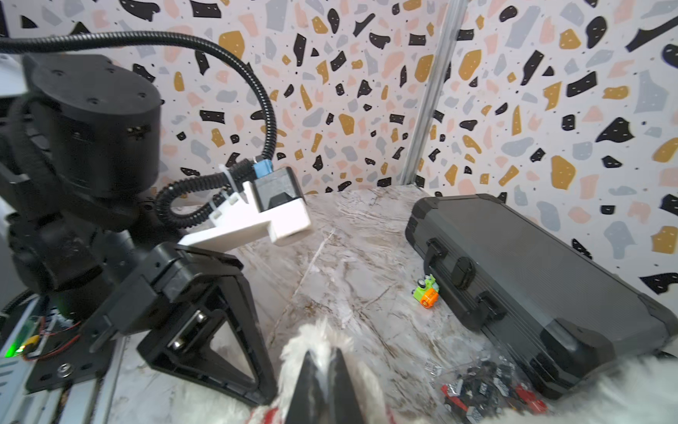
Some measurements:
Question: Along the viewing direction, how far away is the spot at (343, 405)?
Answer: 2.6in

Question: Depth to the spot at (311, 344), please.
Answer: 3.6in

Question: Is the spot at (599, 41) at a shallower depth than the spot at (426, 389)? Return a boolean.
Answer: false

